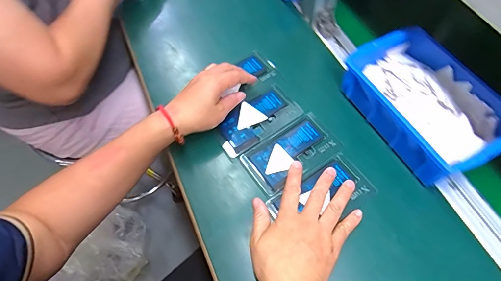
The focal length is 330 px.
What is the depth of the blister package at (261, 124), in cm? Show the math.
Endpoints: (223, 148), (296, 103)
Actual span ≈ 12.4 cm
Apparent span = √((296 − 223)² + (148 − 103)²) = 86 px
Depth = focal length × actual span ÷ apparent span = 330 × 12.4 ÷ 86 = 47.6 cm
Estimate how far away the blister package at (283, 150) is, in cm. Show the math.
Endpoints: (253, 178), (317, 124)
Actual span ≈ 11.4 cm
Apparent span = √((317 − 253)² + (178 − 124)²) = 84 px
Depth = focal length × actual span ÷ apparent span = 330 × 11.4 ÷ 84 = 44.8 cm
